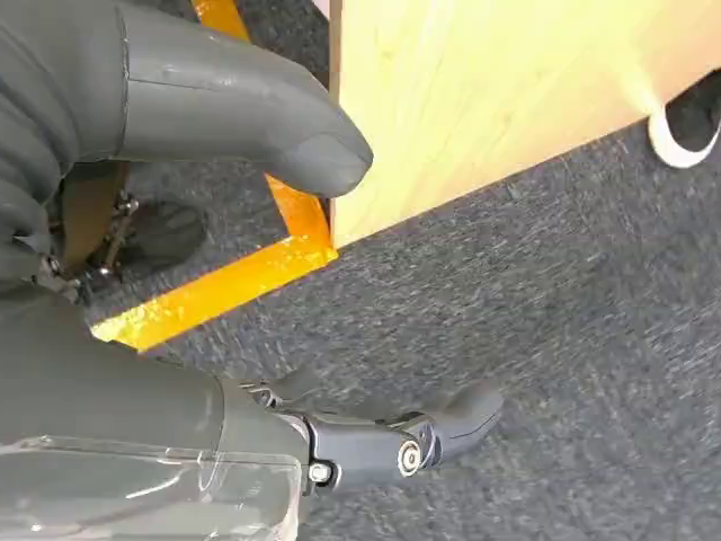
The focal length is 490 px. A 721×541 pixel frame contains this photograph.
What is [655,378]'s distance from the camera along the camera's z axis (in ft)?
2.410

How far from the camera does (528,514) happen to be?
0.696 metres

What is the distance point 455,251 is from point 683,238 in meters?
0.375

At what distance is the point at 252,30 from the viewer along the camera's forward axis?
79.4 centimetres

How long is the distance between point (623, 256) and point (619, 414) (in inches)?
9.64

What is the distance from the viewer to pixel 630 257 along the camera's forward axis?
761 millimetres

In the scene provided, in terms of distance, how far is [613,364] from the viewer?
2.412ft

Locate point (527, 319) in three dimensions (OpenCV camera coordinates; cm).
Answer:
(25.7, 7.5, 74.1)

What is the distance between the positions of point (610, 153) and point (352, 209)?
0.488 metres

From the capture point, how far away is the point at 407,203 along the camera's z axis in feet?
2.163

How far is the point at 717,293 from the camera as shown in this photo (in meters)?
0.757

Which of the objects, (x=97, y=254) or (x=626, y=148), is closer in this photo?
(x=97, y=254)

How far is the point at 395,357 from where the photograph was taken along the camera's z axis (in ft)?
2.374

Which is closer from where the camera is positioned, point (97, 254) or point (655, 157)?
point (97, 254)

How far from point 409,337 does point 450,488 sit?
8.82 inches

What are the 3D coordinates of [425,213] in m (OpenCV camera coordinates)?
(0.101, -0.088, 0.758)

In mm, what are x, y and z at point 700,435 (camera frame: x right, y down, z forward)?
(519, 252, 722)

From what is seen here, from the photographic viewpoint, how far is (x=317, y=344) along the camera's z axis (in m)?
0.719

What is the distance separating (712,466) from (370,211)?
2.130 ft

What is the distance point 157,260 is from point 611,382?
0.702m
